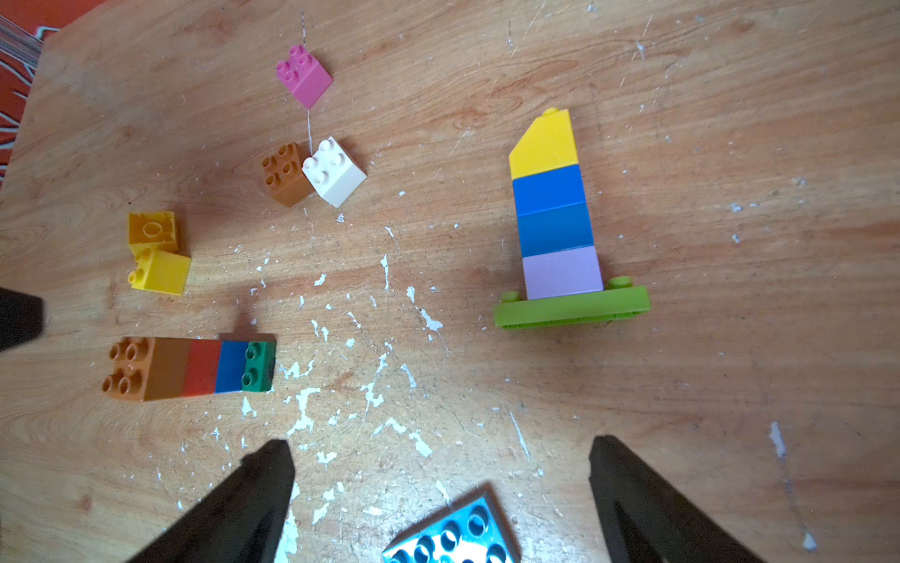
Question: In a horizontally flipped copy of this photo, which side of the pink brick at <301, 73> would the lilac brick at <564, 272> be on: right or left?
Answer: Left.

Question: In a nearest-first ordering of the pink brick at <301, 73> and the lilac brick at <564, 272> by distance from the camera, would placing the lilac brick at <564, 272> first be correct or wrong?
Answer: Correct.

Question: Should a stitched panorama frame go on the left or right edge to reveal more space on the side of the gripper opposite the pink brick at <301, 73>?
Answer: Right.

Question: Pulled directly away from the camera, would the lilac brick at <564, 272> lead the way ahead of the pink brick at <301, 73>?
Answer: No.

